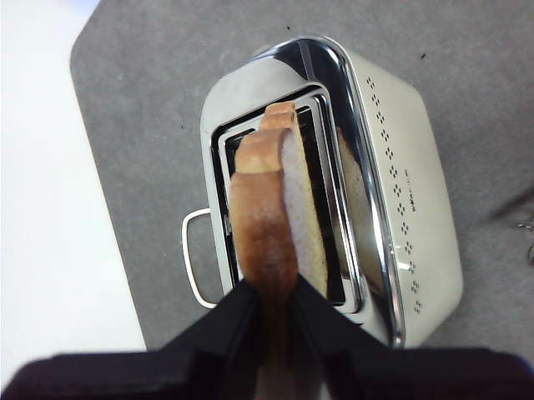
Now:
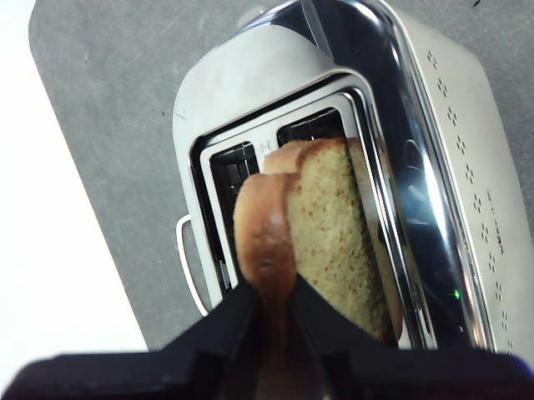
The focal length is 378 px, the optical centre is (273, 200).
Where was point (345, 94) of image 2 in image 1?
[315, 98]
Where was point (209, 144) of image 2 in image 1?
[225, 131]
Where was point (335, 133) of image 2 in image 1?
[307, 124]
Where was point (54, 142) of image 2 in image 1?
[81, 148]
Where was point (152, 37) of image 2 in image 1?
[180, 65]
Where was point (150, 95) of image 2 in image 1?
[173, 112]
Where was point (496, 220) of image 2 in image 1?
[412, 190]
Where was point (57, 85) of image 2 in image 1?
[91, 100]
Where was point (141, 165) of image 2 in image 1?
[157, 170]
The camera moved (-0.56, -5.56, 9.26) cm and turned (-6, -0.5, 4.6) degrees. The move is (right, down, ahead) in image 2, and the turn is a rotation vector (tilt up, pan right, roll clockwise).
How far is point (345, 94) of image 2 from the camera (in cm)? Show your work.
Same point in image 1: (315, 98)
Lens distortion: small
Corrected for the turn = (315, 98) rotated by (6, 0.5, -4.6) degrees = (310, 51)
Disparity in y = 51 - 94 = -43 px
Pixels from centre = 51 - 200 = -149 px
Depth = (focal length * move down - pixels from centre * move ahead) / disparity = (378 * (-5.56) - (-149) * 9.26) / (-43) = (-2101.68 - (-1379.74)) / (-43) = -721.94 / (-43) = 16.8 cm
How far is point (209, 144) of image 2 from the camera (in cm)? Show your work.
Same point in image 1: (225, 131)
Lens distortion: small
Corrected for the turn = (225, 131) rotated by (6, 0.5, -4.6) degrees = (220, 93)
Disparity in y = 93 - 144 = -51 px
Pixels from centre = 93 - 200 = -107 px
Depth = (focal length * move down - pixels from centre * move ahead) / disparity = (378 * (-5.56) - (-107) * 9.26) / (-51) = (-2101.68 - (-990.82)) / (-51) = -1110.86 / (-51) = 21.8 cm
